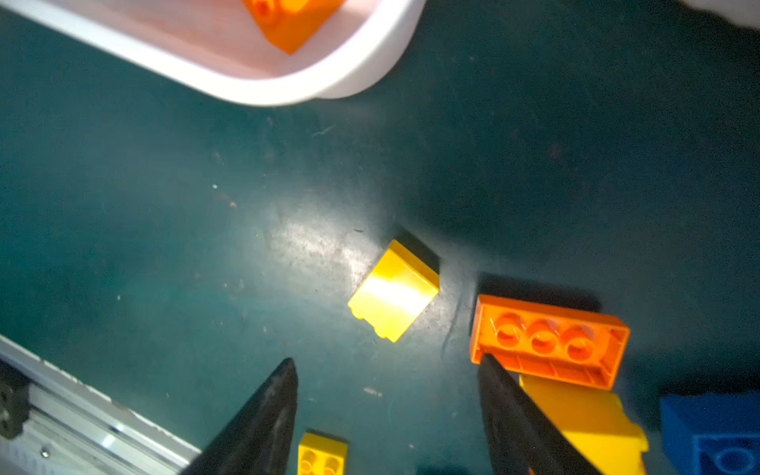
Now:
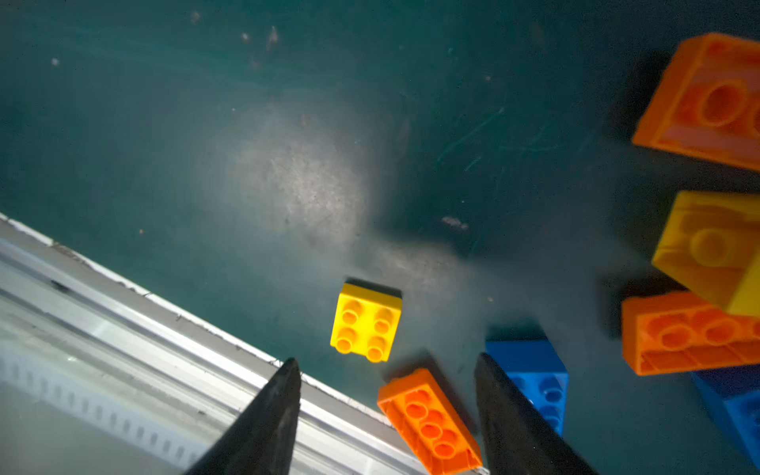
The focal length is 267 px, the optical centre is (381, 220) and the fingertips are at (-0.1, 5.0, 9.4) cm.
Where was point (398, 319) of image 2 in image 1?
[342, 466]
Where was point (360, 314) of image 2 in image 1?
[313, 463]
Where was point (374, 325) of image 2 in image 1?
[324, 471]
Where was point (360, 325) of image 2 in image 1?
[313, 471]
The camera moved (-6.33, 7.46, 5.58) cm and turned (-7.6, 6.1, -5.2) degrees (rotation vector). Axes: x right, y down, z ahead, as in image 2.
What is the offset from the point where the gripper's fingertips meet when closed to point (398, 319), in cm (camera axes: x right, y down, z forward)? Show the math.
Same point in image 1: (342, 466)
Lens distortion: small
With the camera's turn undone = (342, 466) rotated by (7.6, -6.1, 5.2) degrees = (299, 407)
Parallax in x = 299 - 398 = -99 px
Pixels from centre = 299 - 381 = -82 px
Depth = (focal length · move right - pixels from centre · move ahead) / parallax = (267 · (-6.33) - (-82) · 5.58) / (-99) = (-1690.11 - (-457.56)) / (-99) = -1232.55 / (-99) = 12.4 cm
Right of the camera ≈ 0.8 cm
Down from the camera ≈ 4.3 cm
From the fingertips = (right, down, depth) - fingertips = (0.8, 4.3, 12.4) - (-0.1, 5.0, 9.4) = (0.9, -0.7, 3.0) cm
Between the fingers? no
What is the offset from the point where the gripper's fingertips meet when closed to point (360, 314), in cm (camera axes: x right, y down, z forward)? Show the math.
Same point in image 1: (313, 463)
Lens distortion: small, but non-square pixels can throw off triangulation
Depth by eye ≈ 13.4 cm
Right of the camera ≈ -1.0 cm
Down from the camera ≈ 4.5 cm
From the fingertips = (right, down, depth) - fingertips = (-1.0, 4.5, 13.4) - (-0.1, 5.0, 9.4) = (-0.9, -0.5, 4.0) cm
Between the fingers? no
